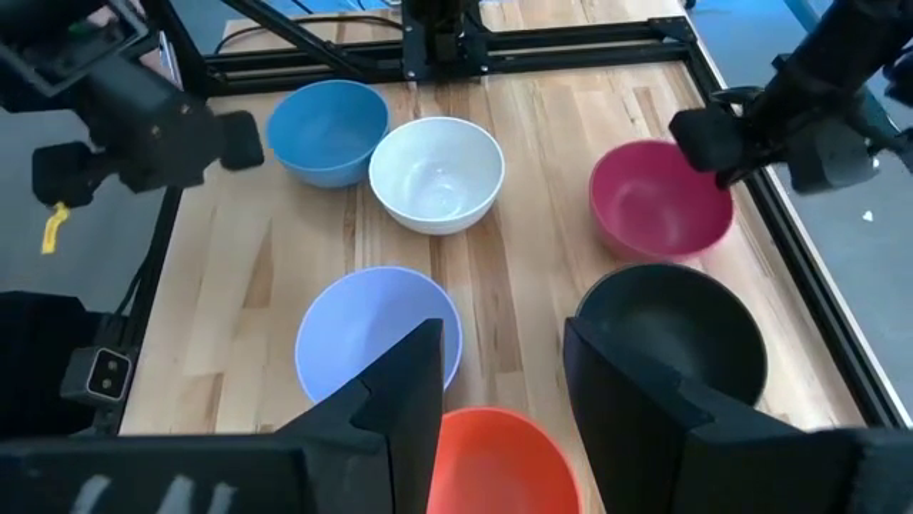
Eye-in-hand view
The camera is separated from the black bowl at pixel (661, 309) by 0.477 m.
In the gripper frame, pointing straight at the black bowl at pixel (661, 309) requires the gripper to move down.
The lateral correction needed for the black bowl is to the right.
